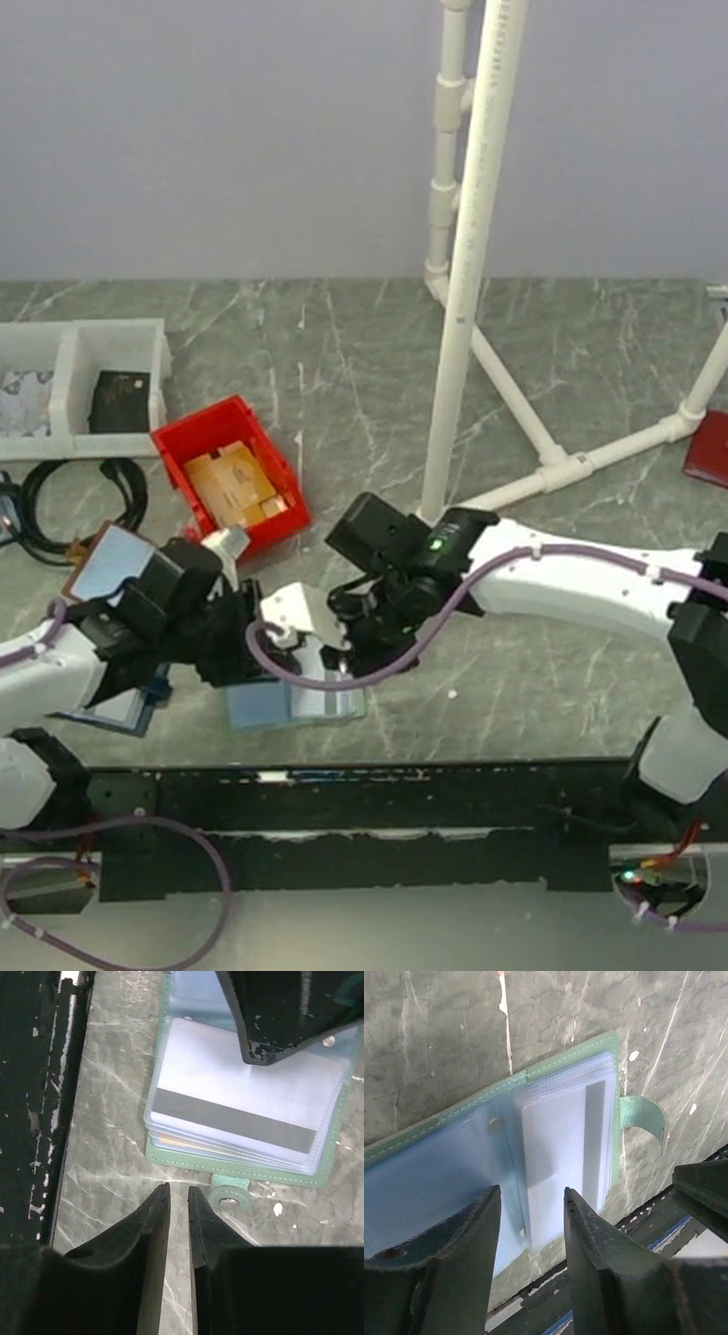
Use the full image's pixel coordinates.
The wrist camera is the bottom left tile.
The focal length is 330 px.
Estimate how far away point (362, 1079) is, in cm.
17.2
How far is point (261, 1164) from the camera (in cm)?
18.1
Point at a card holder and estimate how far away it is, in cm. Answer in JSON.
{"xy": [318, 1170], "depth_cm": 18.6}
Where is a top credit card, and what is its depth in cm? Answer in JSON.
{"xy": [219, 1073], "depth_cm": 16.8}
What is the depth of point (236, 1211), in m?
0.202
